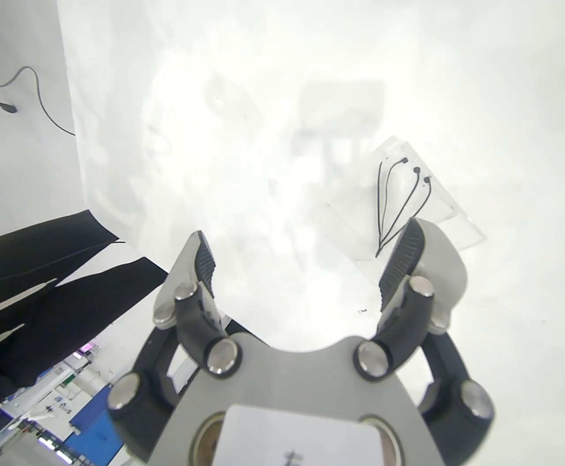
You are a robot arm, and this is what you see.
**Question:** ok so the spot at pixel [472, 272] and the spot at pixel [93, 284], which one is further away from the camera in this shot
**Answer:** spot at pixel [93, 284]

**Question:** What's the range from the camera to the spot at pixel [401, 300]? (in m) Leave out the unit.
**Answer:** 0.074

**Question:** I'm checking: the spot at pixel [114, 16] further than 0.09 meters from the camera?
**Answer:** yes

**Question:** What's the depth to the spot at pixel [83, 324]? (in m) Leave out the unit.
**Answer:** 0.514

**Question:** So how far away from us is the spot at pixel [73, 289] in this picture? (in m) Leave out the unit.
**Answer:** 0.536

